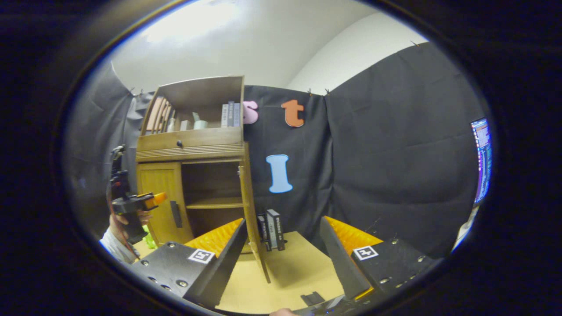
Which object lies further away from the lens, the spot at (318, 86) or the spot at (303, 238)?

That's the spot at (318, 86).

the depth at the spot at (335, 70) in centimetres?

Maybe 105.9 cm.

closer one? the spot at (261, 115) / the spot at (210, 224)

The spot at (210, 224) is in front.

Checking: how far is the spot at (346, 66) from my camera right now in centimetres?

Somewhere near 92.9 cm.

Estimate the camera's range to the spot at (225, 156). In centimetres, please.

53.8 cm, roughly.

